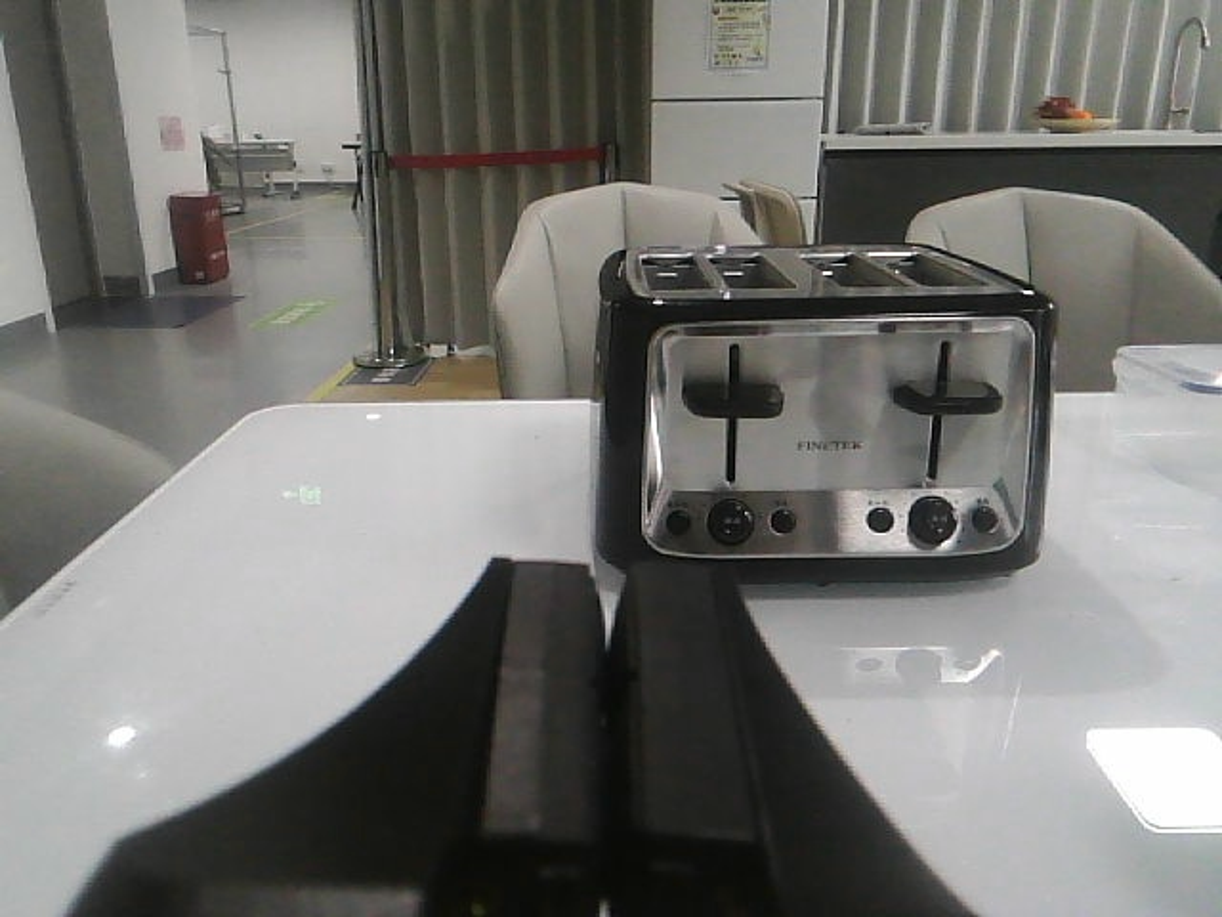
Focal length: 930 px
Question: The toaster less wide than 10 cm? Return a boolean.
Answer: False

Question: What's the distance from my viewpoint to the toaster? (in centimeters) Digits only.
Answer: 52.2

